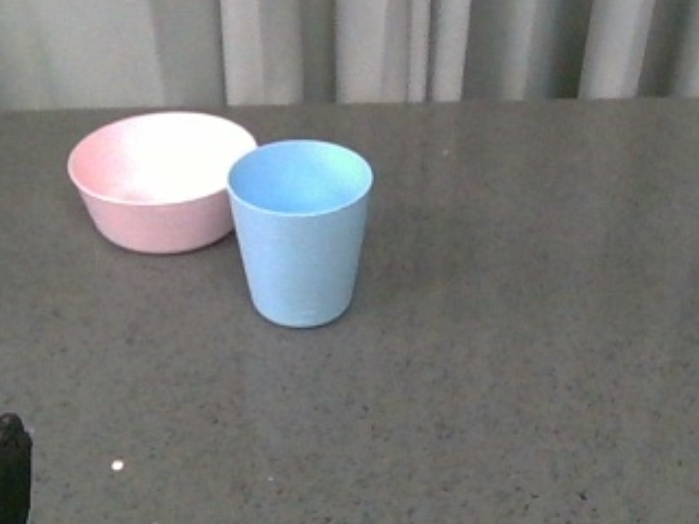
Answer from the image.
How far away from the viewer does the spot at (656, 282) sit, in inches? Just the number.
20.7
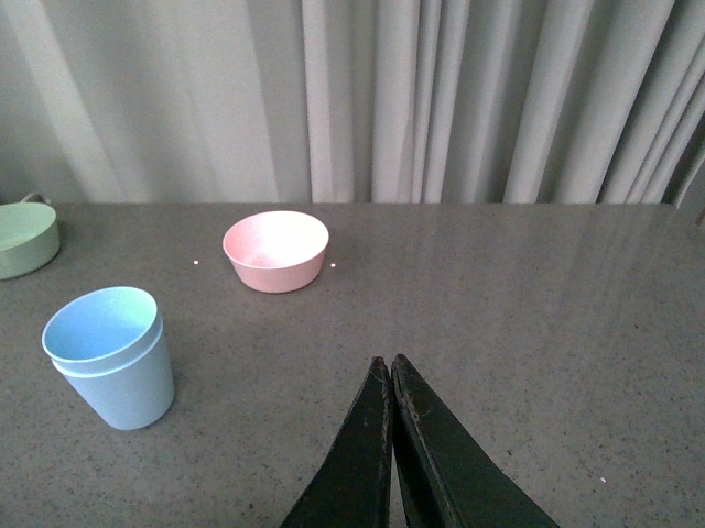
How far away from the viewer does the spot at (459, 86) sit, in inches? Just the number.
22.6
